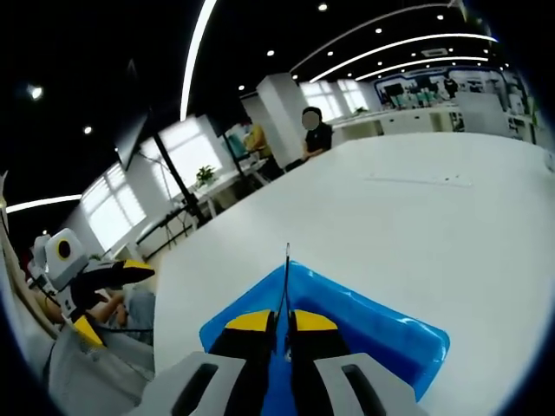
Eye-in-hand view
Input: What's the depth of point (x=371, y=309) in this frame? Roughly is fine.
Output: 10 centimeters
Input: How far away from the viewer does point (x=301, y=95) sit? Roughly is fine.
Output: 353 centimeters
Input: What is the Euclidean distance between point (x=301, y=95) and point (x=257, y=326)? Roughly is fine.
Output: 462 centimeters
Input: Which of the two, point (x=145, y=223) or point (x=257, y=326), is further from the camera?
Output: point (x=145, y=223)
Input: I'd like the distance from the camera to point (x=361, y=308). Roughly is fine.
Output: 11 centimeters
